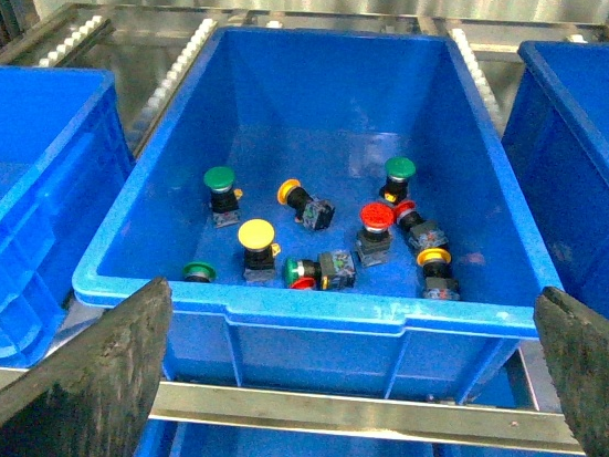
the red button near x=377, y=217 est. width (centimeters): 3.9
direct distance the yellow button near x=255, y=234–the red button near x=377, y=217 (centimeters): 14.2
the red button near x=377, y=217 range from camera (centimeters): 51.6
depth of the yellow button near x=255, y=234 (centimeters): 48.8
